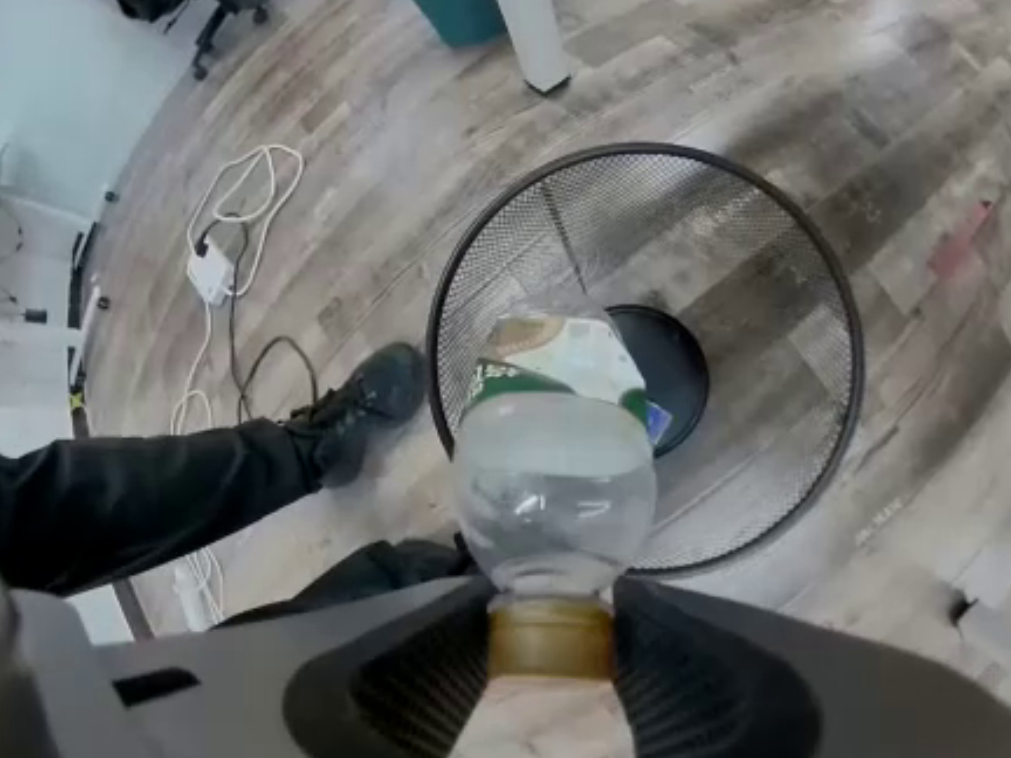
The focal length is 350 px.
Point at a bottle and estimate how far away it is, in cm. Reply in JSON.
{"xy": [555, 483], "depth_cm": 10.4}
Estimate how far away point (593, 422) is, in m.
0.111
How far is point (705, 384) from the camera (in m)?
0.406
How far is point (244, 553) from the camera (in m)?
0.606
